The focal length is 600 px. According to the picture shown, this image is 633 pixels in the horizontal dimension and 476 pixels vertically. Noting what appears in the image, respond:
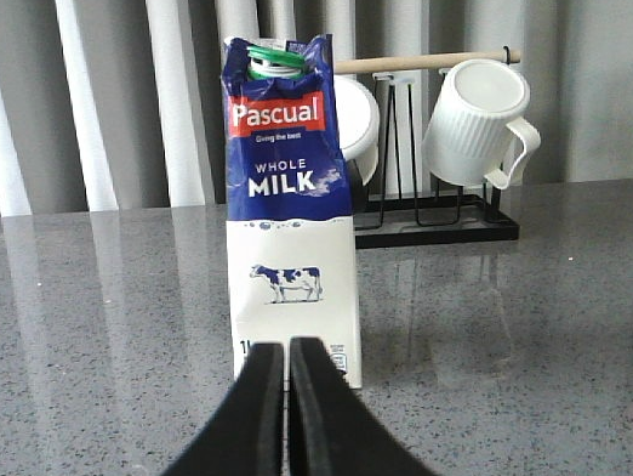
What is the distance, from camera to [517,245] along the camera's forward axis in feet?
1.881

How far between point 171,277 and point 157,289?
2.6 centimetres

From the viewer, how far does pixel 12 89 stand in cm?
72.1

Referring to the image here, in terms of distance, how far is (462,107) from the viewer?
525 mm

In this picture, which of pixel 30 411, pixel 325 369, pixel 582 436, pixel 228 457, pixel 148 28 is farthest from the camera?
pixel 148 28

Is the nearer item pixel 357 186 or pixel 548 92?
pixel 357 186

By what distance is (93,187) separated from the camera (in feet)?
2.515

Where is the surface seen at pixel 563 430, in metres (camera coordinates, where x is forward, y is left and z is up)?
(0.313, -0.125, -0.098)

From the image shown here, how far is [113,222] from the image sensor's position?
2.346 ft

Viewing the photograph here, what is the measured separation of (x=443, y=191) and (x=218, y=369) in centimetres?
41.2

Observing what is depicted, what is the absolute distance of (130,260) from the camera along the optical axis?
0.588 metres

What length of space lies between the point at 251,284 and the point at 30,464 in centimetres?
14.3

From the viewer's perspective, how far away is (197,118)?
74.0 cm

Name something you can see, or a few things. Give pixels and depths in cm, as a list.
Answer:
- milk (286,221): 31.0 cm

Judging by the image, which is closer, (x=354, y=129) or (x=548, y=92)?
(x=354, y=129)

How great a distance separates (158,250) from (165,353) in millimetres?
225

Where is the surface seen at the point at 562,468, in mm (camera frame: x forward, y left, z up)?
(287, -114, -107)

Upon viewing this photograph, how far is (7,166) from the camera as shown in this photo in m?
0.748
